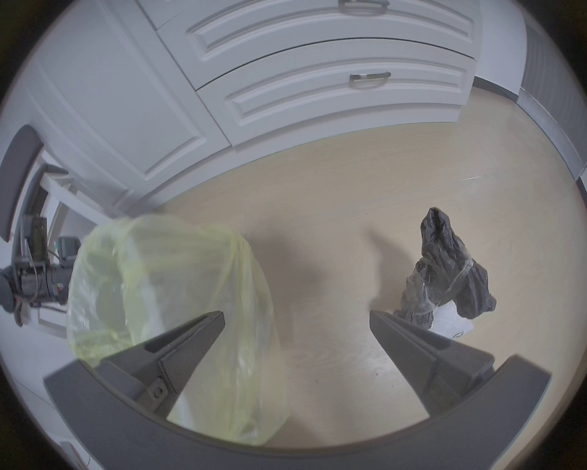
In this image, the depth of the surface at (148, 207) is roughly 0.552 meters.
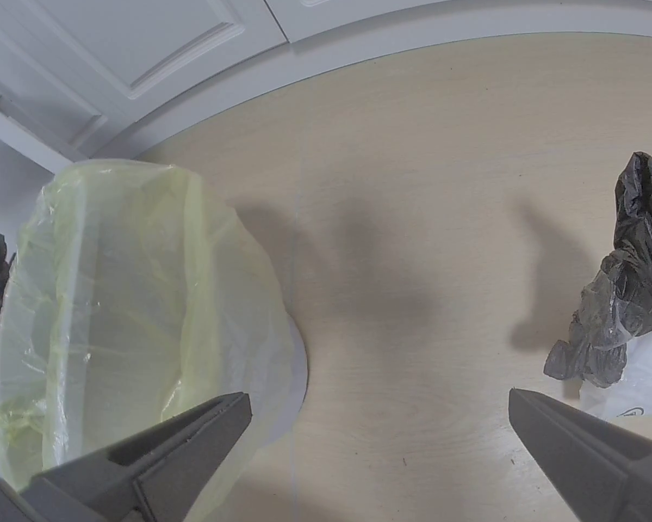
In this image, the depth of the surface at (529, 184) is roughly 0.254 meters.
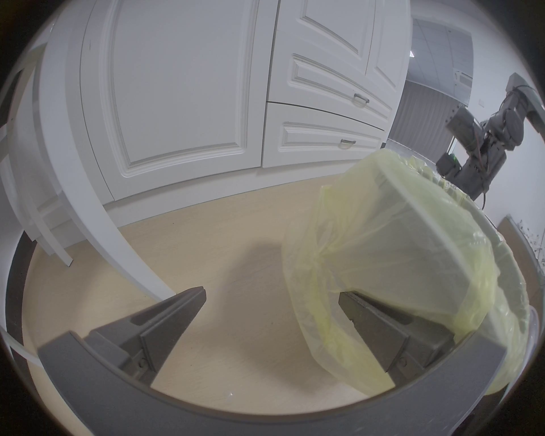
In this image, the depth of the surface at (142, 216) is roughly 0.318 meters.
